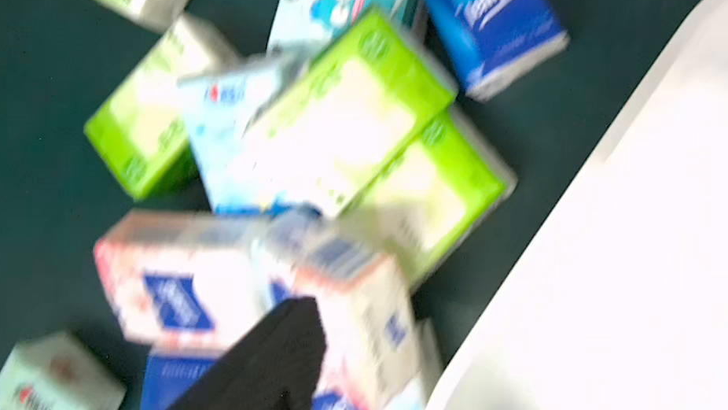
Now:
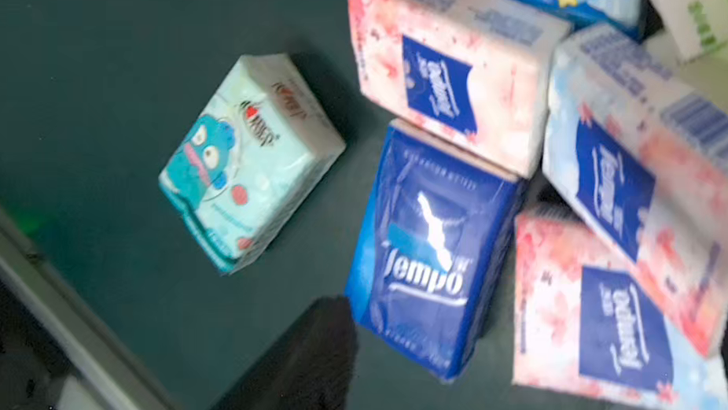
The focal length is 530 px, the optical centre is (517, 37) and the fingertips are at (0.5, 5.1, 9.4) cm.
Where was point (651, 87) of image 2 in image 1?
[305, 243]
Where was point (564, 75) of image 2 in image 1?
[256, 257]
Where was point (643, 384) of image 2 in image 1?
out of view
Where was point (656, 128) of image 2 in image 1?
[301, 266]
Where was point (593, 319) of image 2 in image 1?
out of view
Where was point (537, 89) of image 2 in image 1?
[246, 275]
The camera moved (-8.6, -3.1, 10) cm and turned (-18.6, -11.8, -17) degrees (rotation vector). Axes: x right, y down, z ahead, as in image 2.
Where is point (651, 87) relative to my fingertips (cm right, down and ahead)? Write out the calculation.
Match in image 1: (305, 243)
Lens distortion: small
With the camera's turn undone = (305, 243) rotated by (18.6, 11.8, 17) degrees = (409, 10)
Shift in x = 409 - 651 = -242 px
Pixels from centre = 409 - 517 = -108 px
Depth = (focal length * move right - pixels from centre * move ahead) / shift = (530 * (-8.6) - (-108) * 10) / (-242) = (-4558 - (-1080)) / (-242) = -3478 / (-242) = 14.4 cm
Right of the camera = (x - centre x) * depth / focal length = (651 - 517) * 14.4 / 530 = 3.6 cm
Down from the camera = (y - centre y) * depth / focal length = (87 - 37) * 14.4 / 530 = 1.4 cm
Offset = (right, down, depth) - fingertips = (3.6, 1.4, 14.4) - (0.5, 5.1, 9.4) = (3.1, -3.7, 5.0) cm
Between the fingers? no
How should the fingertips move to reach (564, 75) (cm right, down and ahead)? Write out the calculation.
Match in image 1: (256, 257)
Lens distortion: small
With the camera's turn undone = (256, 257) rotated by (18.6, 11.8, 17) degrees = (368, 8)
Shift in x = 368 - 564 = -196 px
Pixels from centre = 368 - 517 = -149 px
Depth = (focal length * move right - pixels from centre * move ahead) / shift = (530 * (-8.6) - (-149) * 10) / (-196) = (-4558 - (-1490)) / (-196) = -3068 / (-196) = 15.7 cm
Right of the camera = (x - centre x) * depth / focal length = (564 - 517) * 15.7 / 530 = 1.4 cm
Down from the camera = (y - centre y) * depth / focal length = (75 - 37) * 15.7 / 530 = 1.1 cm
Offset = (right, down, depth) - fingertips = (1.4, 1.1, 15.7) - (0.5, 5.1, 9.4) = (0.9, -4.0, 6.3) cm
Between the fingers? no
